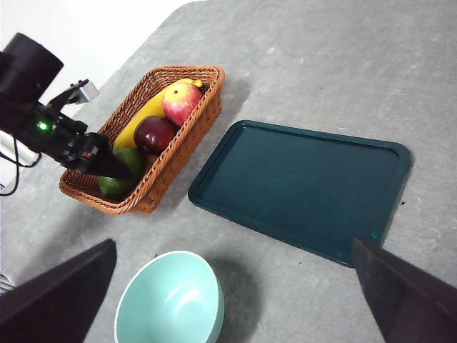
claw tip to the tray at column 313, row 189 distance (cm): 29
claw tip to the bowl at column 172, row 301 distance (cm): 30
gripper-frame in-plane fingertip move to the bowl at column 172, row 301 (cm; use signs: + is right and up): -7, -21
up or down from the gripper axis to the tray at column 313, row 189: down
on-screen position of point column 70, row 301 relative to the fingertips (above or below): below
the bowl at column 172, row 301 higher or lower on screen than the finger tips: lower
